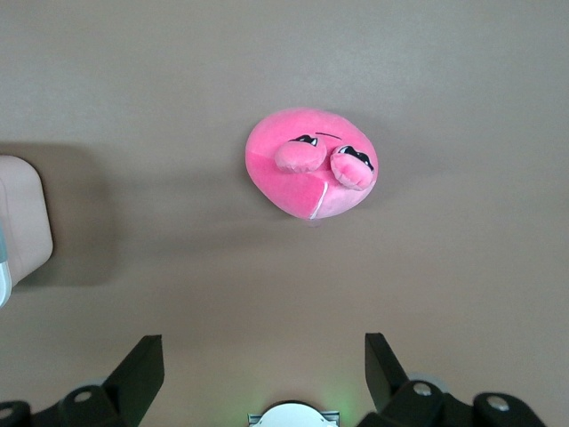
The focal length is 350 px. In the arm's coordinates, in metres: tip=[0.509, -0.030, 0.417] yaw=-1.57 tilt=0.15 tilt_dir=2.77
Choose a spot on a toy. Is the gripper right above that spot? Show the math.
Toy: pixel (308, 159)
Going straight down, the gripper lands at: (288, 201)
Offset right in the picture ~ 0.024 m
Offset up in the picture ~ 0.062 m
Picture right, in the arm's axes = (cos(yaw), sin(yaw)) = (cos(-1.57), sin(-1.57)) = (0.001, -1.000)
Picture up, in the arm's axes = (-sin(yaw), cos(yaw)) = (1.000, 0.001)
Move = offset right * picture right + offset up * picture up = 0.024 * (0.001, -1.000) + 0.062 * (1.000, 0.001) = (0.062, -0.024) m
New position = tip + move = (0.509, -0.030) + (0.062, -0.024) = (0.571, -0.054) m
Distance to move = sqrt(0.062**2 + (-0.024)**2) = 0.066 m
Lined up (within 0.02 m)? 0.066 >= 0.02, so no
